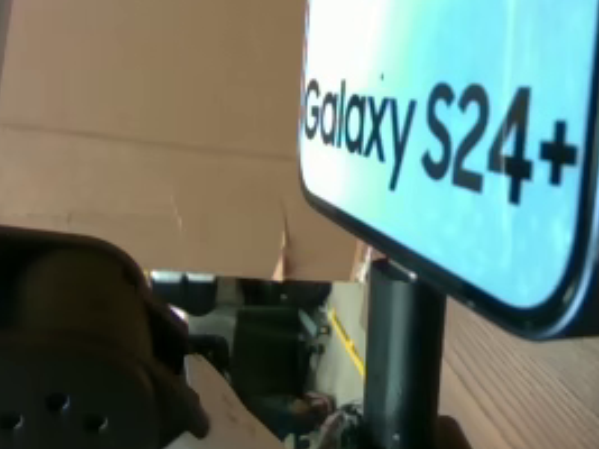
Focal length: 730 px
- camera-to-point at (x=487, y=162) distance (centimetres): 6.2
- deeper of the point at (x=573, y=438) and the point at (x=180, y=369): point at (x=573, y=438)
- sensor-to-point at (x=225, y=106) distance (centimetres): 82.9
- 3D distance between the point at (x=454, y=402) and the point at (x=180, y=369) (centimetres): 43.6
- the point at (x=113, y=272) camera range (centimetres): 28.5
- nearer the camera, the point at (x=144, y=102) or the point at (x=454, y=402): point at (x=454, y=402)
